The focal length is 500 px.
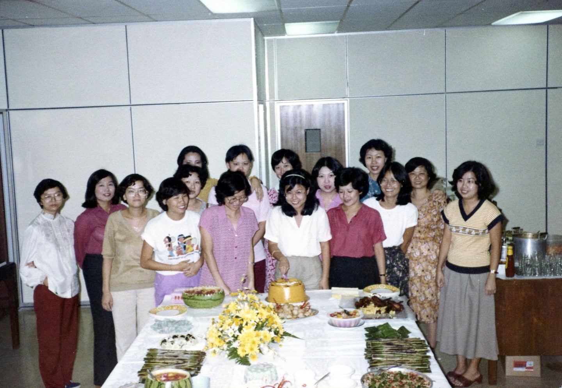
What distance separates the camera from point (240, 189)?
10.5ft

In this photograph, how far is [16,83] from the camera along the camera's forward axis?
566 cm

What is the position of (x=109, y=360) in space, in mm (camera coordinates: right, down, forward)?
(-1195, 1168, 3473)

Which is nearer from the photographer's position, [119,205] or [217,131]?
[119,205]

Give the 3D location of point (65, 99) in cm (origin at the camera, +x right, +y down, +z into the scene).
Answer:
(-247, -109, 571)

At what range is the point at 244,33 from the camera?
5617 millimetres

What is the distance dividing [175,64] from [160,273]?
320cm

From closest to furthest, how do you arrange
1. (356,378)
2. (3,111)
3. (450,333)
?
1. (356,378)
2. (450,333)
3. (3,111)

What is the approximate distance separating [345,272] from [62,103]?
405 cm

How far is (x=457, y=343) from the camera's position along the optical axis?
3545mm

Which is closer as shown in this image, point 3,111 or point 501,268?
point 501,268

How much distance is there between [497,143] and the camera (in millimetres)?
6492

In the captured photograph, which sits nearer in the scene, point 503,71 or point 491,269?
point 491,269

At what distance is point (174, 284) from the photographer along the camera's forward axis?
3195 mm

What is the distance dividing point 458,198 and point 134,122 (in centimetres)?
378

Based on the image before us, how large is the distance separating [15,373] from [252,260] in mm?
2275

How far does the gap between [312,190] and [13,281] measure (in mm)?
3111

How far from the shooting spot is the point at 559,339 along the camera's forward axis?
3568mm

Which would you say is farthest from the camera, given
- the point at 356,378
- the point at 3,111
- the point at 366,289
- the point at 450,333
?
the point at 3,111

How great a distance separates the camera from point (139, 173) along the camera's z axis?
19.2ft

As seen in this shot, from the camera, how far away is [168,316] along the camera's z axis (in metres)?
2.63

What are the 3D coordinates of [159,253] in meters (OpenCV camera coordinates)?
(-0.77, 0.37, 3.15)

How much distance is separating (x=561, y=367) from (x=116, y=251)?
3407mm
